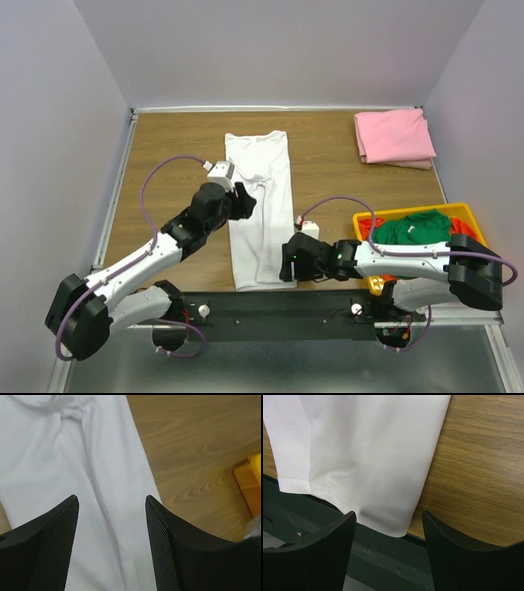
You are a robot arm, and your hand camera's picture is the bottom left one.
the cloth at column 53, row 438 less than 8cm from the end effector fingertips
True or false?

False

